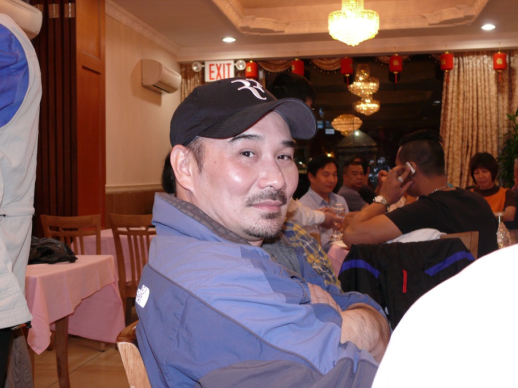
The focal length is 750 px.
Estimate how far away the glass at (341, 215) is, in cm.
400.0
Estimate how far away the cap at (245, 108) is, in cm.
112.0
